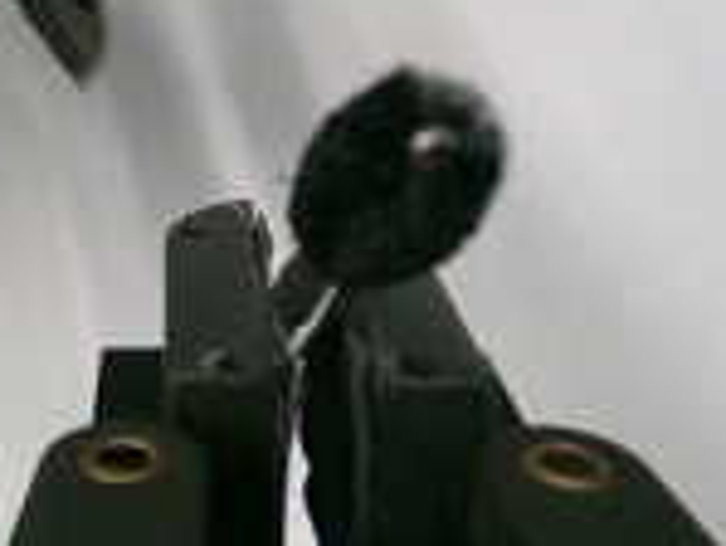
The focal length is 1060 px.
Comparing how far pixel [699, 153] and pixel [363, 441] are from the camera, the farther is pixel [699, 153].
Along the camera's viewing axis, pixel [689, 343] is 23 cm out.
Along the optical axis, pixel [635, 246] is offset behind pixel [202, 504] by 17 cm.
Looking through the camera, pixel [138, 446] is about 7 cm away.
The distance between the lens and pixel [177, 368] is 8 cm.
